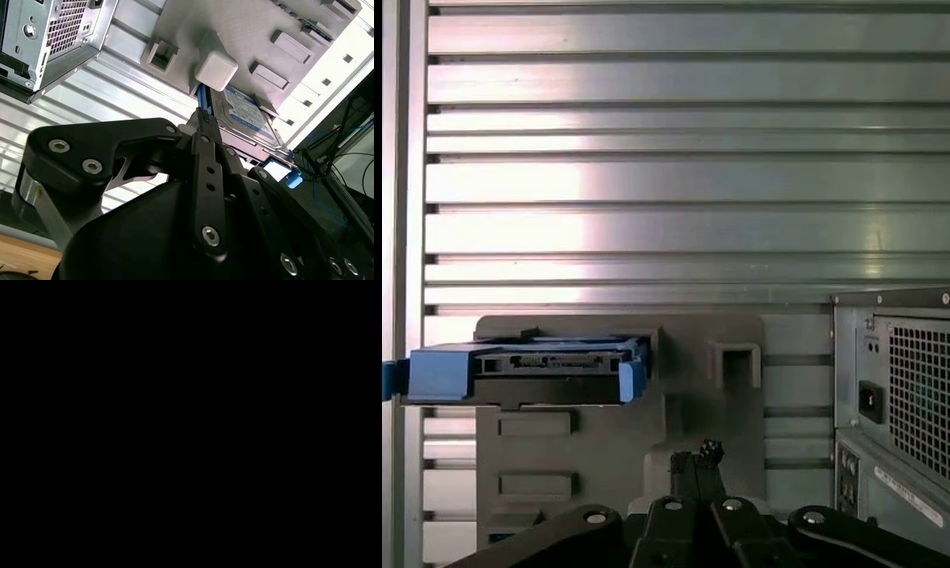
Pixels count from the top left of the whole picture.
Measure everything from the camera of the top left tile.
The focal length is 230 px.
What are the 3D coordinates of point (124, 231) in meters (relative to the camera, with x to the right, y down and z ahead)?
(-0.017, 0.025, 0.062)

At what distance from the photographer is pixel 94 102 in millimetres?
367

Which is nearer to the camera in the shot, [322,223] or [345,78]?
[345,78]

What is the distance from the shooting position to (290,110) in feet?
1.211

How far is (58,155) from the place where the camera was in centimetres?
7.2

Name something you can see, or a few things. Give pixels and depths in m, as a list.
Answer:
- label (248, 116): 0.269 m
- plate (234, 23): 0.297 m

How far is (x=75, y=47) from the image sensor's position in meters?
0.264

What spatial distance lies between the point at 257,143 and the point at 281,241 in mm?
157

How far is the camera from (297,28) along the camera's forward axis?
297 mm

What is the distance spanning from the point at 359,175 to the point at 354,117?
347mm

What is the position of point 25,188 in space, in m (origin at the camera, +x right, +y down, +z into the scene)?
(-0.055, 0.017, 0.079)

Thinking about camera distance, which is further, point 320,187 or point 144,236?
point 320,187

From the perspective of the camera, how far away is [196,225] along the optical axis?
0.065 metres

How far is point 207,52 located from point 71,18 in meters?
0.139

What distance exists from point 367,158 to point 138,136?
5.054 feet

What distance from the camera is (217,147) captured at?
12.6 cm

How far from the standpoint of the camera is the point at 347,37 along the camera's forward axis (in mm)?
308

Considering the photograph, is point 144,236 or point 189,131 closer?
point 144,236
